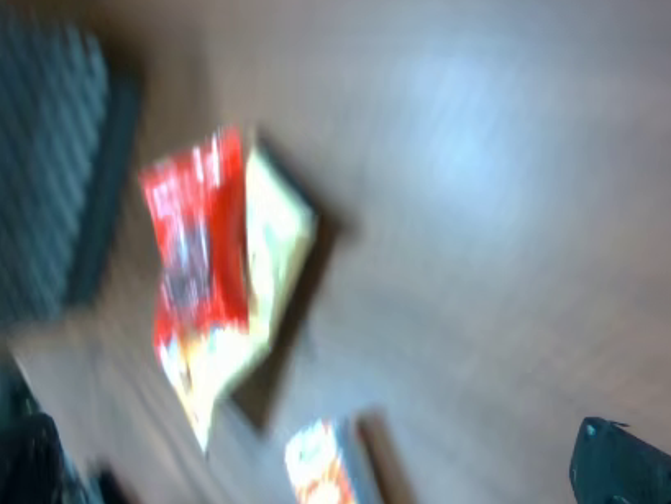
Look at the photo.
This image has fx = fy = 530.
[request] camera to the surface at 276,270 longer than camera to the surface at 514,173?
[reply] yes
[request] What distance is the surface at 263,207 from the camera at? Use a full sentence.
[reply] The camera sees the surface at 263,207 at a depth of 38.4 centimeters.
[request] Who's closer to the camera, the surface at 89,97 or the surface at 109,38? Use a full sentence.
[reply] Between the surface at 109,38 and the surface at 89,97, the nearer to the camera turns out to be the surface at 89,97.
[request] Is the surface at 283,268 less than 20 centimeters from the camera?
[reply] no
